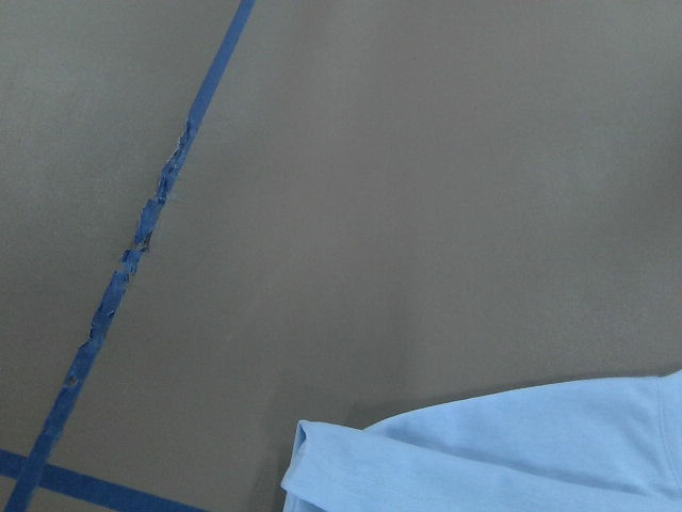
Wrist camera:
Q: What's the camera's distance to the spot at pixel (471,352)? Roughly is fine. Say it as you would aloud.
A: twenty-five centimetres
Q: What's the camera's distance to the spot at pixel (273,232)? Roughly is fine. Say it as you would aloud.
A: twenty-seven centimetres
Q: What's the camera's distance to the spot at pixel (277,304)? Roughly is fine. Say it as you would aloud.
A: twenty-six centimetres
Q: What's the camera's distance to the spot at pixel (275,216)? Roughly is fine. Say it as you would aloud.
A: twenty-eight centimetres
